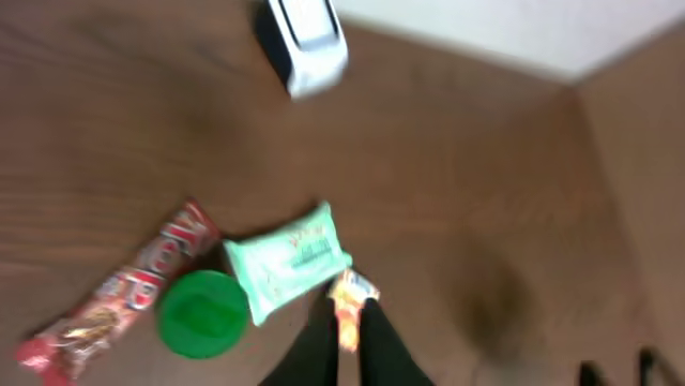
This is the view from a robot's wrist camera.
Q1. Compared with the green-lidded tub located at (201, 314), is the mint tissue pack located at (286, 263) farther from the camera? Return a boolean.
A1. True

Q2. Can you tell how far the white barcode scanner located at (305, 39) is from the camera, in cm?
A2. It's 41.1 cm away.

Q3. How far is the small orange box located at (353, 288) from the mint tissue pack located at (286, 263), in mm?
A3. That's roughly 84 mm.

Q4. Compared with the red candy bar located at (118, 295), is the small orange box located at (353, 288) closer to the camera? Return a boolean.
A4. False

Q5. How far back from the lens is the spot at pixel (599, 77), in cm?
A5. It's 82.2 cm away.

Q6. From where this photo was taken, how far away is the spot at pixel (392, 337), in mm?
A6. That's 71 mm.

